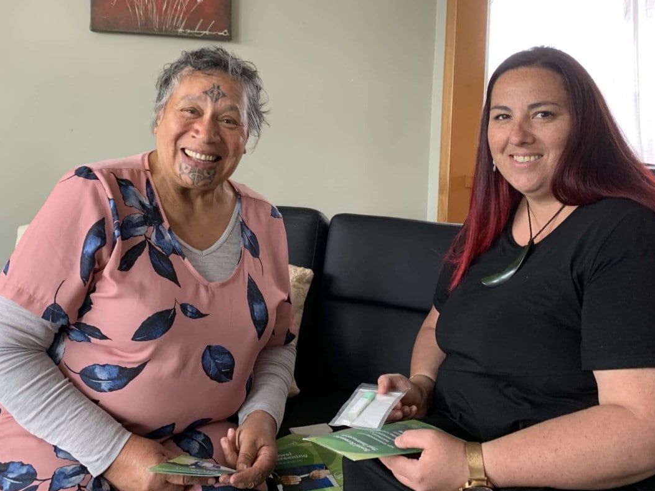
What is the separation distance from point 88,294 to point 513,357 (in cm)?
79

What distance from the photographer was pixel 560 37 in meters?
2.46

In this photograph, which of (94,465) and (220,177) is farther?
(220,177)

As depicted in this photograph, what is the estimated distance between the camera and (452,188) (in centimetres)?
230

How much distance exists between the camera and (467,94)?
7.56 feet

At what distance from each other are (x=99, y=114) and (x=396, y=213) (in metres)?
1.22

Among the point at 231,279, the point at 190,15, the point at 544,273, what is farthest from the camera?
the point at 190,15

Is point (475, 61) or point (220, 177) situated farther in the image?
point (475, 61)

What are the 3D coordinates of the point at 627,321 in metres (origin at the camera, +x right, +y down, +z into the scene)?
(0.44, 0.11, 0.85)

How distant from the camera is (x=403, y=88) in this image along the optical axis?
238 cm

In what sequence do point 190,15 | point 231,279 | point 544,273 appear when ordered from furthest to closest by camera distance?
point 190,15, point 231,279, point 544,273

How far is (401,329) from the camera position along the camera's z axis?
6.00 feet

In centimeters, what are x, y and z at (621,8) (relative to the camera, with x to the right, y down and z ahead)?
(121, -98, 239)

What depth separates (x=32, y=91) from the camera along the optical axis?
81.7 inches

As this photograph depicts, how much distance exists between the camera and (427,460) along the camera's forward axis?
0.93 m

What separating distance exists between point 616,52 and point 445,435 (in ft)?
6.77

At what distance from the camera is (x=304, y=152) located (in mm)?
2309

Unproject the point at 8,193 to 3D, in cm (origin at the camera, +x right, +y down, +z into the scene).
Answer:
(-115, -19, 209)

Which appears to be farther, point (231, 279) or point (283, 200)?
point (283, 200)

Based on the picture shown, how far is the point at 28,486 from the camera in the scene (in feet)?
3.31

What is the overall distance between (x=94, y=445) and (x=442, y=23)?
2045mm

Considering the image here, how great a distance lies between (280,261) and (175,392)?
0.41 m

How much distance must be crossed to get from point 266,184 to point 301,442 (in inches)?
43.5
